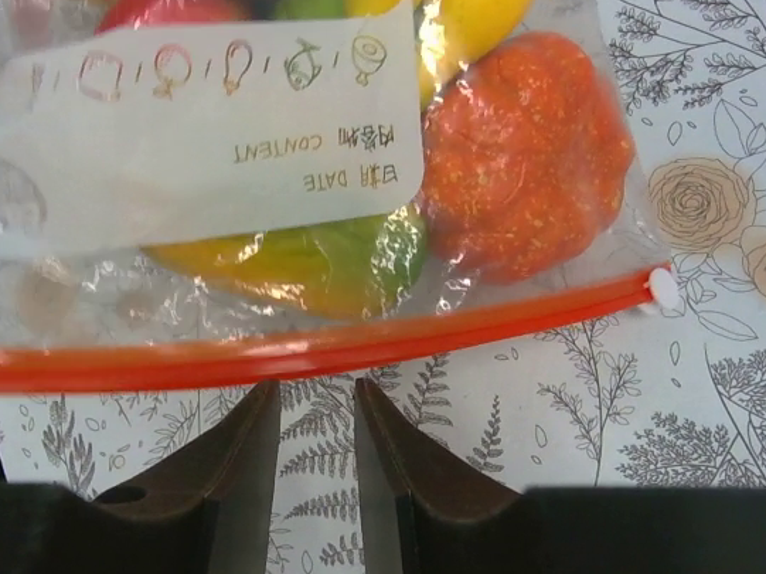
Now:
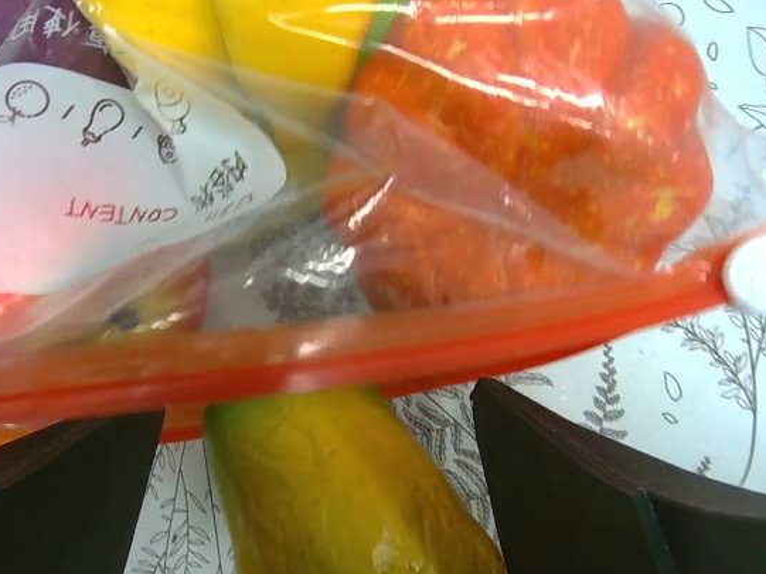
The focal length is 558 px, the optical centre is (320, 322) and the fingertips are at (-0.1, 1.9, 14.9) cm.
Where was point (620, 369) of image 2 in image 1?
[503, 419]
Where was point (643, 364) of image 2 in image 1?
[521, 417]
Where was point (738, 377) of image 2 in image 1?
[589, 434]
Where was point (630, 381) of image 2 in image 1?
[510, 429]
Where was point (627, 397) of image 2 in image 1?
[506, 440]
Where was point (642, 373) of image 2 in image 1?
[519, 424]
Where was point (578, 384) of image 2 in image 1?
[472, 428]
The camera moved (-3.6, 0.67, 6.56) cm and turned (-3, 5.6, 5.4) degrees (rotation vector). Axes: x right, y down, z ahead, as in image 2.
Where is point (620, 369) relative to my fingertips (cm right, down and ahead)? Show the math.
In image 1: (503, 419)
Lens distortion: small
Without the rotation = (503, 419) rotated by (3, -5.6, -5.4) degrees = (450, 372)
Parallax in x = 450 - 620 = -170 px
Pixels from centre = 450 - 320 = 130 px
Depth = (focal length * move right - pixels from centre * move ahead) / parallax = (558 * (-3.6) - 130 * 6.56) / (-170) = (-2008.8 - 852.8) / (-170) = -2861.6 / (-170) = 16.8 cm
Right of the camera = (x - centre x) * depth / focal length = (620 - 320) * 16.8 / 558 = 9.0 cm
Down from the camera = (y - centre y) * depth / focal length = (369 - 322) * 16.8 / 558 = 1.4 cm
From the fingertips = (right, down, depth) - fingertips = (9.0, 1.4, 16.8) - (-0.1, 1.9, 14.9) = (9.1, -0.5, 1.9) cm
Between the fingers? no
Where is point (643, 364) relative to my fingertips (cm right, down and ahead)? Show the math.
In image 1: (521, 417)
Lens distortion: small
Without the rotation = (521, 417) rotated by (3, -5.6, -5.4) degrees = (467, 369)
Parallax in x = 467 - 643 = -176 px
Pixels from centre = 467 - 320 = 147 px
Depth = (focal length * move right - pixels from centre * move ahead) / parallax = (558 * (-3.6) - 147 * 6.56) / (-176) = (-2008.8 - 964.32) / (-176) = -2973.12 / (-176) = 16.9 cm
Right of the camera = (x - centre x) * depth / focal length = (643 - 320) * 16.9 / 558 = 9.8 cm
Down from the camera = (y - centre y) * depth / focal length = (364 - 322) * 16.9 / 558 = 1.3 cm
From the fingertips = (right, down, depth) - fingertips = (9.8, 1.3, 16.9) - (-0.1, 1.9, 14.9) = (9.9, -0.6, 2.0) cm
Between the fingers? no
